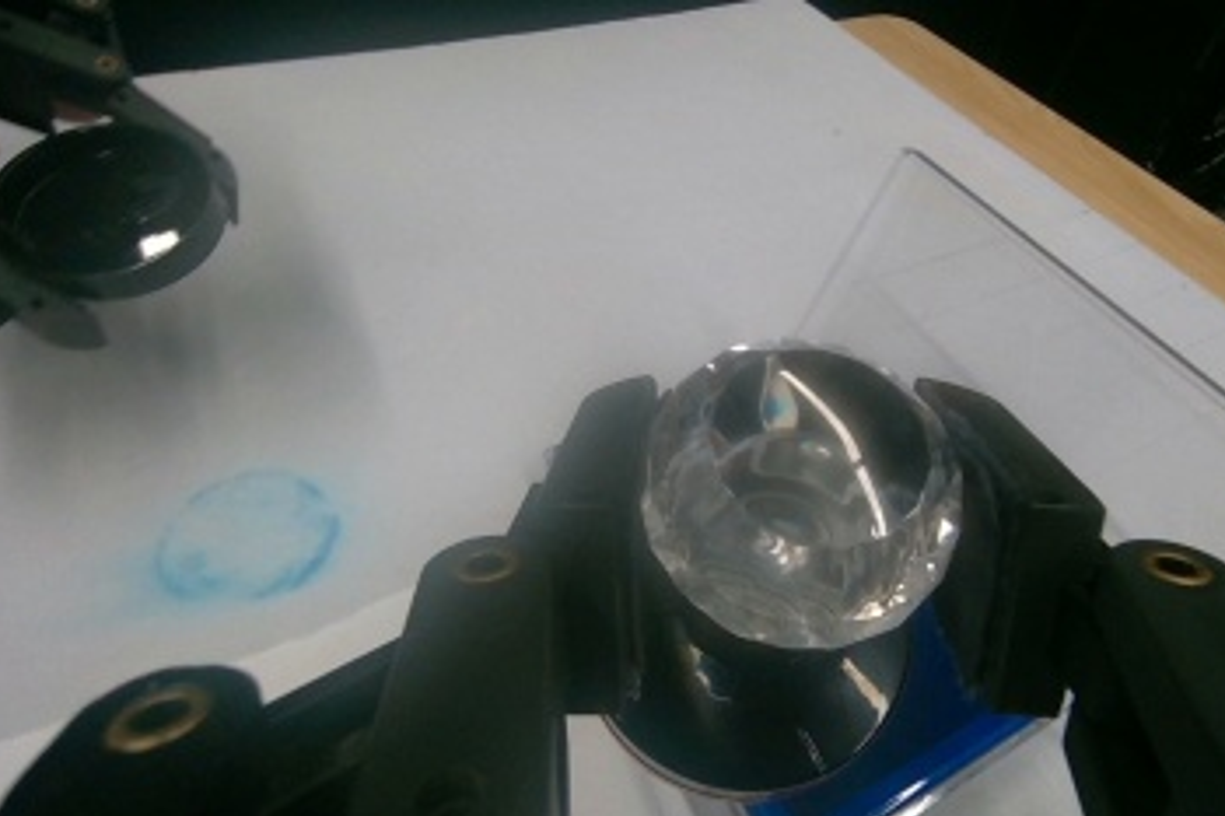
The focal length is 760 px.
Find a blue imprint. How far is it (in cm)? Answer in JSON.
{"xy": [246, 544], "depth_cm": 21.7}
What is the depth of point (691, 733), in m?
0.094
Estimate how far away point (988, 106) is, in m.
0.480
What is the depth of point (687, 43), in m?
0.459
